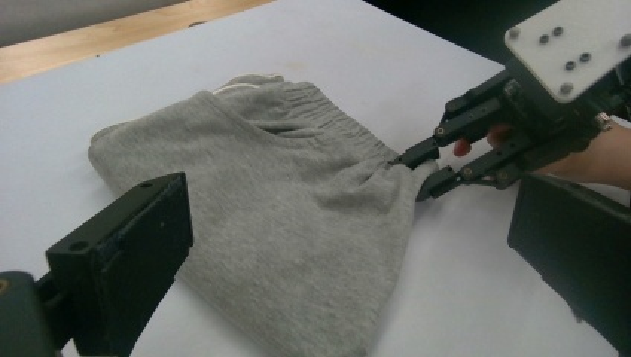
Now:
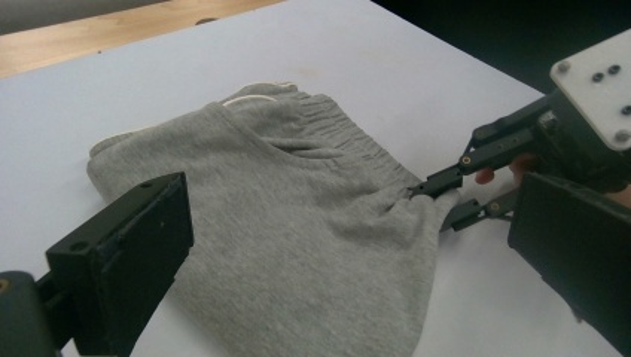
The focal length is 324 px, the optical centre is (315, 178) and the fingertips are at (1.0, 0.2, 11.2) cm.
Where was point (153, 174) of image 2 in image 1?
[148, 157]
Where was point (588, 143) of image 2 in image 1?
[542, 101]
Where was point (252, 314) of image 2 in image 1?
[241, 273]
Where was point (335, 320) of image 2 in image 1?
[318, 277]
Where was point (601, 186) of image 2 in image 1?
[566, 145]
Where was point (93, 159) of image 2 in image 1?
[93, 145]
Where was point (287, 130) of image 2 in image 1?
[273, 114]
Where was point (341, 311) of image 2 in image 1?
[324, 269]
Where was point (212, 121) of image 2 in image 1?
[201, 107]
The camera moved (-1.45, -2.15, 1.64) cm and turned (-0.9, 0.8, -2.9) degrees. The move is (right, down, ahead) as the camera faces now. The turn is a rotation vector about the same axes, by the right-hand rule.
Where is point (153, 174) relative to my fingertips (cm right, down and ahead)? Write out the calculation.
Same point in image 1: (148, 157)
Lens distortion: small
With the camera's turn undone = (148, 157) rotated by (0.9, -0.8, 2.9) degrees = (143, 143)
Parallax in y = 143 - 174 = -31 px
Pixels from centre = 143 - 178 = -35 px
Depth = (focal length * move down - pixels from centre * move ahead) / parallax = (324 * (-2.15) - (-35) * 1.64) / (-31) = (-696.6 - (-57.4)) / (-31) = -639.2 / (-31) = 20.6 cm
Right of the camera = (x - centre x) * depth / focal length = (153 - 315) * 20.6 / 324 = -10.3 cm
Down from the camera = (y - centre y) * depth / focal length = (174 - 178) * 20.6 / 324 = -0.3 cm
From the fingertips = (right, down, depth) - fingertips = (-10.3, -0.3, 20.6) - (1.0, 0.2, 11.2) = (-11.3, -0.5, 9.4) cm
Between the fingers? no
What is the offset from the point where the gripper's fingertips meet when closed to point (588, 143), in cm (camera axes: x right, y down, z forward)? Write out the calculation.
Same point in image 1: (542, 101)
Lens distortion: small
With the camera's turn undone = (542, 101) rotated by (0.9, -0.8, 2.9) degrees = (540, 108)
Parallax in x = 540 - 588 = -48 px
Pixels from centre = 540 - 315 = 225 px
Depth = (focal length * move right - pixels from centre * move ahead) / parallax = (324 * (-1.45) - 225 * 1.64) / (-48) = (-469.8 - 369) / (-48) = -838.8 / (-48) = 17.5 cm
Right of the camera ≈ 14.9 cm
Down from the camera ≈ -1.9 cm
From the fingertips = (right, down, depth) - fingertips = (14.9, -1.9, 17.5) - (1.0, 0.2, 11.2) = (13.9, -2.1, 6.3) cm
Between the fingers? no
